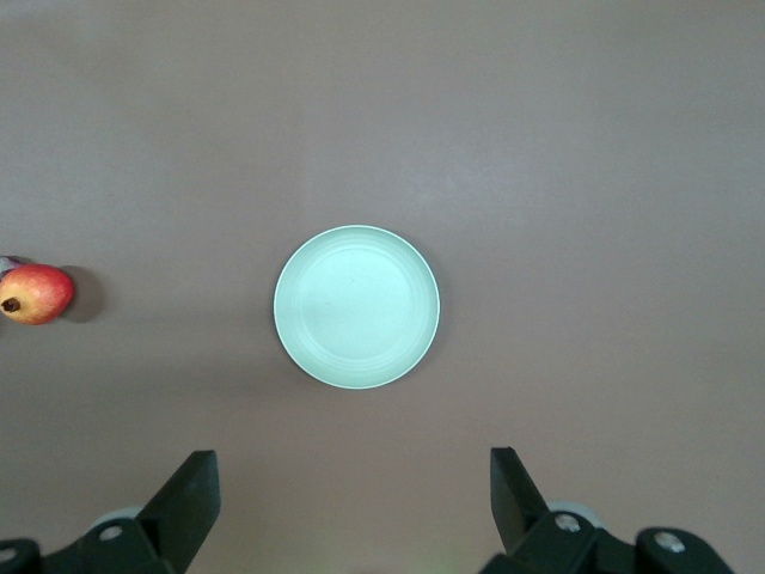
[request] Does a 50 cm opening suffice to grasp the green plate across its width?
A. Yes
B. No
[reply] A
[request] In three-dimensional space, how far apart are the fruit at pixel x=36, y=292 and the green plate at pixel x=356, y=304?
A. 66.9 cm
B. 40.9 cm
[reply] B
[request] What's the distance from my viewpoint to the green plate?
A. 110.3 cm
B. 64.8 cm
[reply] B
